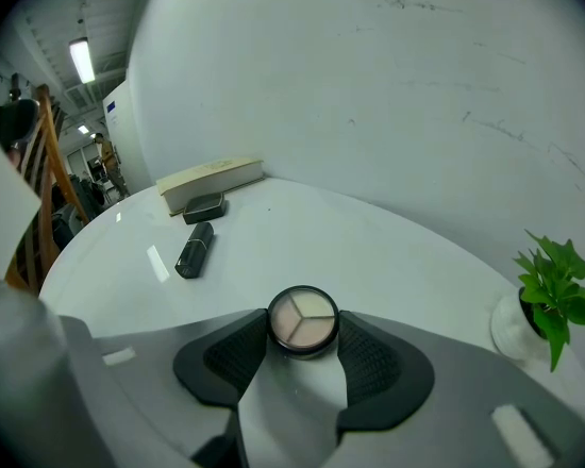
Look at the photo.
ok so the round compact at x=302, y=318 and pixel x=201, y=255, which one is further away from the camera in this shot
Options: pixel x=201, y=255 | the round compact at x=302, y=318
Answer:
pixel x=201, y=255
Pixel x=389, y=331 is how far from the camera?
Options: 7 inches | 2 inches | 4 inches
Answer:
2 inches
delta depth pixel x=214, y=166 vs pixel x=186, y=253?
Options: 7 inches | 4 inches | 3 inches | 11 inches
Answer:
7 inches
More than 20 inches between the camera and pixel x=407, y=233?
Options: Yes | No
Answer:
No
